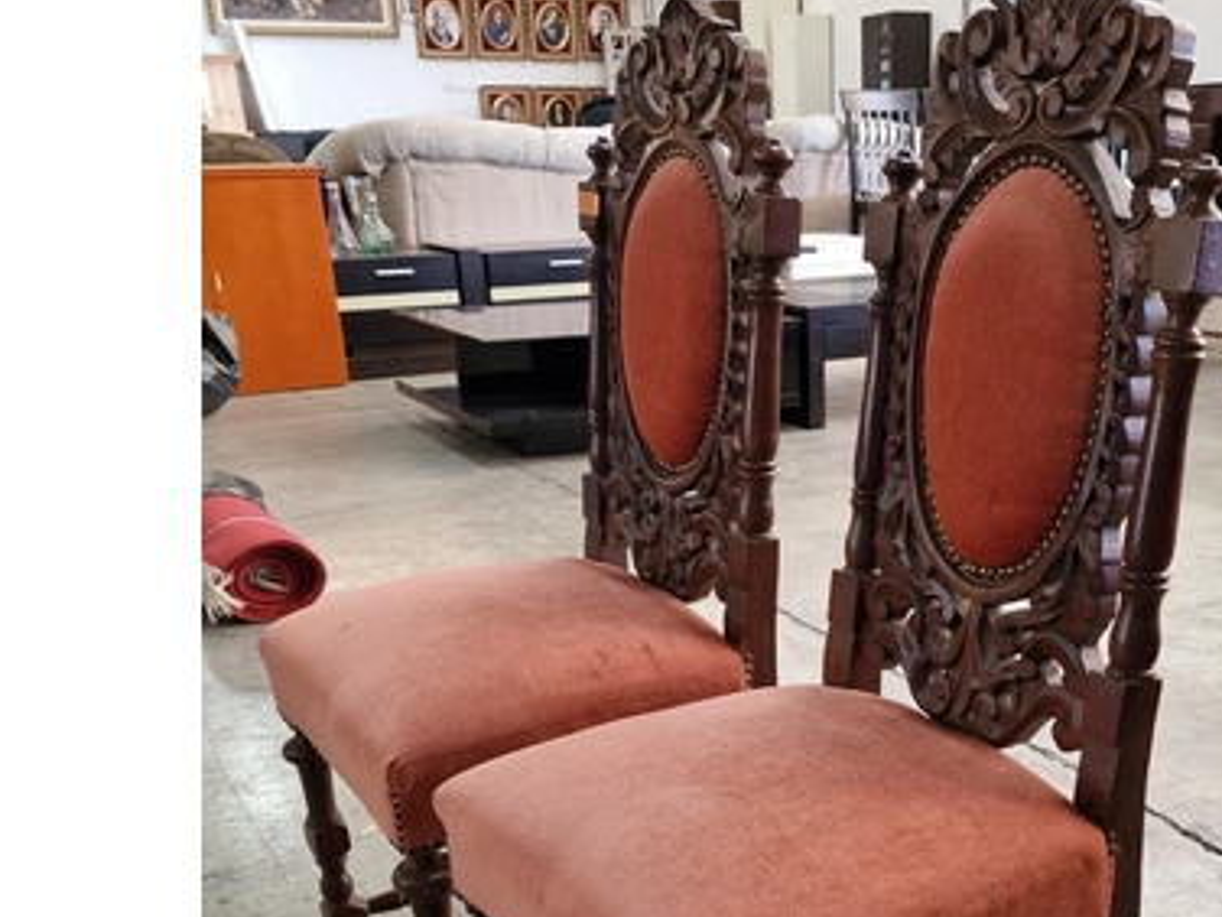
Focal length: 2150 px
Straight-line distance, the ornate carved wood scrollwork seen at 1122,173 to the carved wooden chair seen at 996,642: 1.2 feet.
